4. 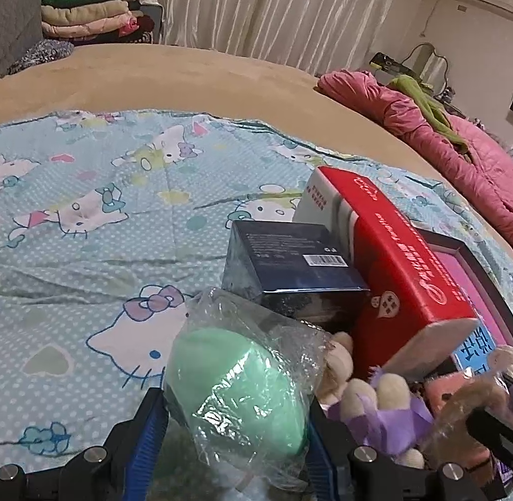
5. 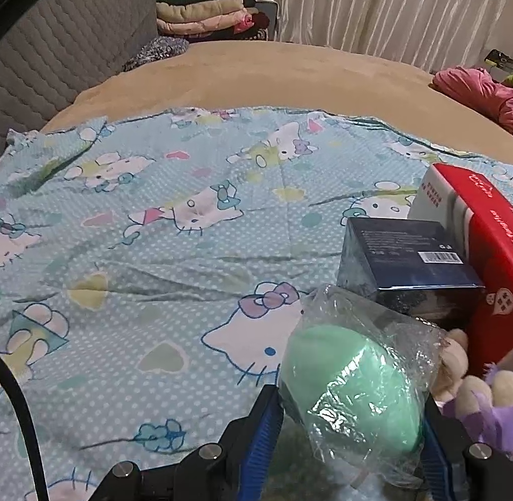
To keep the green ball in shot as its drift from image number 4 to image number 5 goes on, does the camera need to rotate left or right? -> right
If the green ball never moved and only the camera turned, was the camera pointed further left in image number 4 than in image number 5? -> no
